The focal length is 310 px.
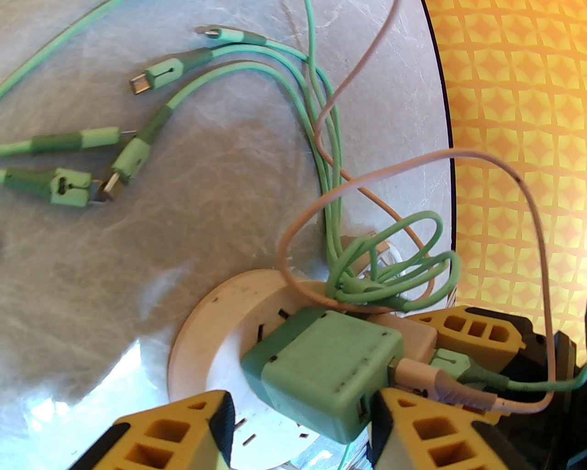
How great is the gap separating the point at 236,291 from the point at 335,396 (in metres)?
0.057

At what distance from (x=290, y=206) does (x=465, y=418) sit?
0.124 meters

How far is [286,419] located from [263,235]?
8.8cm

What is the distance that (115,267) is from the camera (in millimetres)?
92

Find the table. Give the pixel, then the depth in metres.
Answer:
(192, 220), 0.114 metres

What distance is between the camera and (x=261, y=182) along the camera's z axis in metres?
0.138

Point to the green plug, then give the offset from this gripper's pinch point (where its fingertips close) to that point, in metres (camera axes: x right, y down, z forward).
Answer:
(321, 367), offset (0.014, -0.009, -0.005)

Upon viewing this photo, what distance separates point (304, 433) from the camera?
0.145 meters

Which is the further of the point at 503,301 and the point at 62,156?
the point at 503,301

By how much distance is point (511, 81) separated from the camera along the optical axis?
35.5 centimetres

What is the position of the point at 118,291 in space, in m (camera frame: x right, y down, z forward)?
(-0.059, 0.016, 0.093)

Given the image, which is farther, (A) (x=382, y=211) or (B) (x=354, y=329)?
(A) (x=382, y=211)

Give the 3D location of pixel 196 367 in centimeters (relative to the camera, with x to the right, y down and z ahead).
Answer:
(-3.3, 4.3, 9.8)

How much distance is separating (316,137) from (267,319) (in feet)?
0.336

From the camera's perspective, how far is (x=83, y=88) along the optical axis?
71 millimetres

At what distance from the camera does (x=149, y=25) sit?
3.21 inches

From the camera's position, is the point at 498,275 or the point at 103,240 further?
the point at 498,275

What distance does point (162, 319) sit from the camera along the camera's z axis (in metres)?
0.107

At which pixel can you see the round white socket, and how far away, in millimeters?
(202, 330), 106 millimeters

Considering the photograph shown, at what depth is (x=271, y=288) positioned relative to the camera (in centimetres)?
11.3
